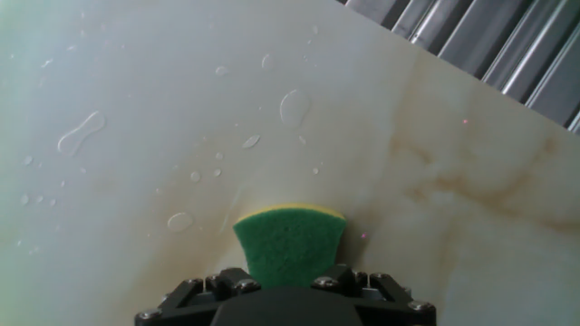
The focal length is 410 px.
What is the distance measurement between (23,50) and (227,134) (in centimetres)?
16.5

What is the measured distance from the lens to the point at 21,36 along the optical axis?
30.8 cm

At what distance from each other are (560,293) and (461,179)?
0.123m

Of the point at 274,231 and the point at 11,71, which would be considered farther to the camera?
the point at 11,71

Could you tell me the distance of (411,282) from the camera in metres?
0.325

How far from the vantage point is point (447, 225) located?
322 millimetres

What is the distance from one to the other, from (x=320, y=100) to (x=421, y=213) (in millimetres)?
118

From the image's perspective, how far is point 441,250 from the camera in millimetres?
323

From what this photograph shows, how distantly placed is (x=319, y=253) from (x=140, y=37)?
0.209m

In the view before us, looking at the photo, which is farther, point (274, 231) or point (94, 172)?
point (94, 172)

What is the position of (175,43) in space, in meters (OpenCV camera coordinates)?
(-0.089, -0.088, 0.310)

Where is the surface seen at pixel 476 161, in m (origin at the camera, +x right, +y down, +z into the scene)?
(0.142, 0.002, 0.319)

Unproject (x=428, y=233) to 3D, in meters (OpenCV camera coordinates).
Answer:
(0.106, 0.058, 0.322)

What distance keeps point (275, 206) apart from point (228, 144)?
60 mm

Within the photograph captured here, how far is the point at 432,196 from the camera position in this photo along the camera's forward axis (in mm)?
320

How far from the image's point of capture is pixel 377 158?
1.043 ft

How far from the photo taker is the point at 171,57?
0.311 meters

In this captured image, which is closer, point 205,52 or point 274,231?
point 274,231

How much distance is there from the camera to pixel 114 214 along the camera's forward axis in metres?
0.319

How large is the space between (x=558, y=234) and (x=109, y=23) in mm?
383

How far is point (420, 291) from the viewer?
12.81 inches
